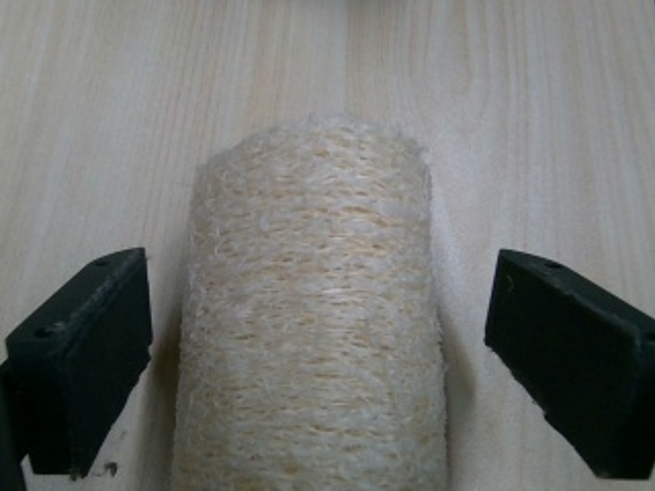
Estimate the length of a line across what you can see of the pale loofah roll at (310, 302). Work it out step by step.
Real size ≈ 4.2 cm
Edges: (185, 304), (433, 302)
Size in the image = √((433 − 185)² + (304 − 302)²) = 248 px
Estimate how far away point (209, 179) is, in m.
0.081
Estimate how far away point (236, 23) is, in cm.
14.4
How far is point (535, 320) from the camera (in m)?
0.080
